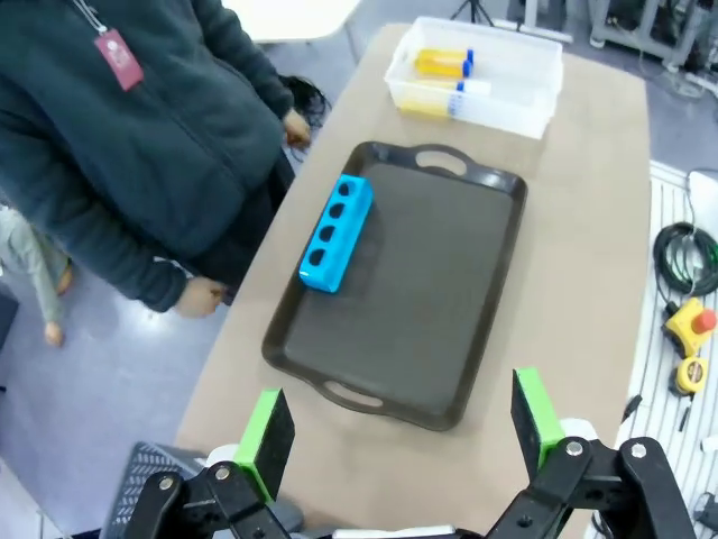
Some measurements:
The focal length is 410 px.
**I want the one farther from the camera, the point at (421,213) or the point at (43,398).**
the point at (43,398)

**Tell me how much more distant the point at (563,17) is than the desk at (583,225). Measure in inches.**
approximately 52.0 inches

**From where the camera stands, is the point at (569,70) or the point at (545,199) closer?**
the point at (545,199)

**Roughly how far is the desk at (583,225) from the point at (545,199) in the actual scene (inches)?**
approximately 2.9 inches

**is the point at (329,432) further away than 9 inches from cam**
yes

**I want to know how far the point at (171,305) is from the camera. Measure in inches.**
approximately 27.0 inches

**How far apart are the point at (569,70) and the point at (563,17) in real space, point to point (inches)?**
approximately 72.1 inches

